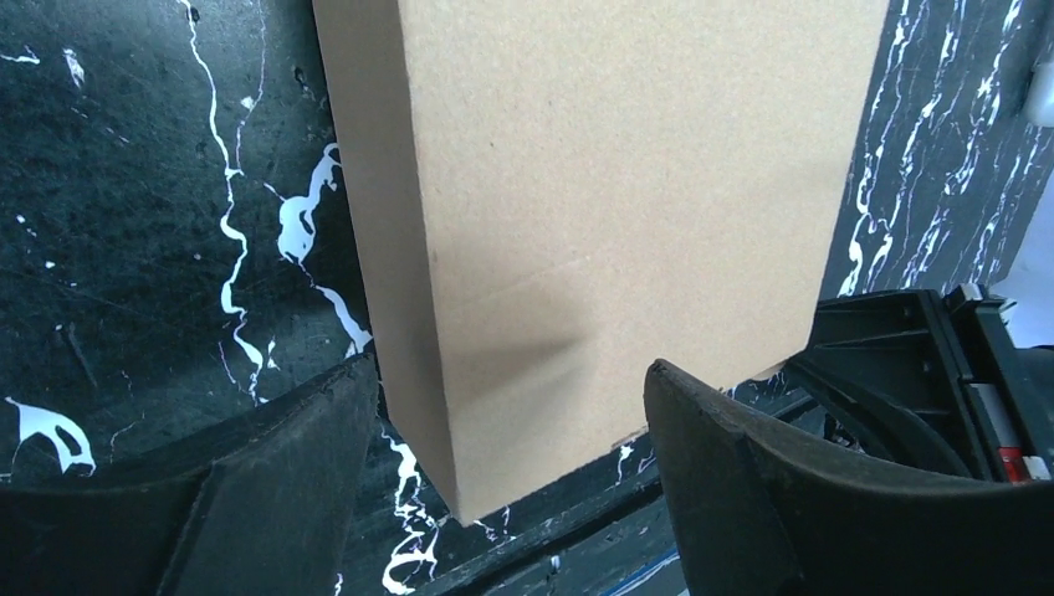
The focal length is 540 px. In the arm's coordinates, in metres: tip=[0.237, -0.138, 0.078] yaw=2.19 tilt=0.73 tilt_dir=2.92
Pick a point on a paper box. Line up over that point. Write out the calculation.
Paper box: pixel (598, 145)
Where the gripper would land: (508, 366)
Gap right in the picture ≈ 0.025 m
Gap up in the picture ≈ 0.058 m
Picture right, in the arm's axes = (cos(yaw), sin(yaw)) = (cos(2.19), sin(2.19)) = (-0.580, 0.814)
Picture up, in the arm's axes = (-sin(yaw), cos(yaw)) = (-0.814, -0.580)
Move = gap right × picture right + gap up × picture up = 0.025 × (-0.580, 0.814) + 0.058 × (-0.814, -0.580) = (-0.062, -0.013) m
Goal = tip + move = (0.237, -0.138) + (-0.062, -0.013) = (0.175, -0.151) m
Distance to move = √((-0.062)² + (-0.013)²) = 0.063 m
Already lined up (within 0.02 m)? 0.063 ≥ 0.02, so no
